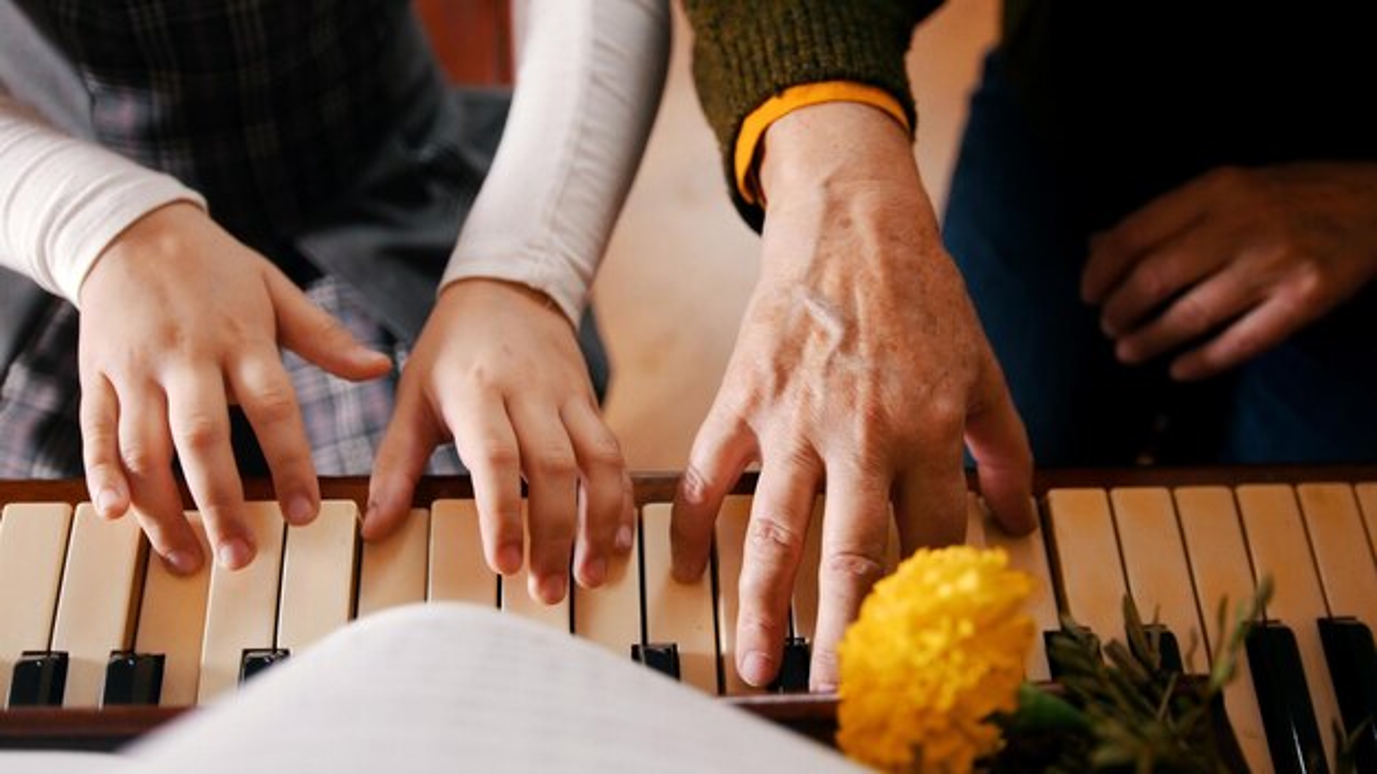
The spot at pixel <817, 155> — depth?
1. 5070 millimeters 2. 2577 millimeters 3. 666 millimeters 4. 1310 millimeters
3. 666 millimeters
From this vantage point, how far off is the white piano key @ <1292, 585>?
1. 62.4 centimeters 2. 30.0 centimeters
1. 62.4 centimeters
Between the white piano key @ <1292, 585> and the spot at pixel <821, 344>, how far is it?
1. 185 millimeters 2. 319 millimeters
1. 185 millimeters
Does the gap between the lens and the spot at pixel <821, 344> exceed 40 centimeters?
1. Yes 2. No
1. Yes
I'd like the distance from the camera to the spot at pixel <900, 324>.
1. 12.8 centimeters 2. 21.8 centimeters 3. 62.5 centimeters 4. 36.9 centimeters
3. 62.5 centimeters
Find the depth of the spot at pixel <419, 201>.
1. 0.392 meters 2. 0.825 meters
2. 0.825 meters
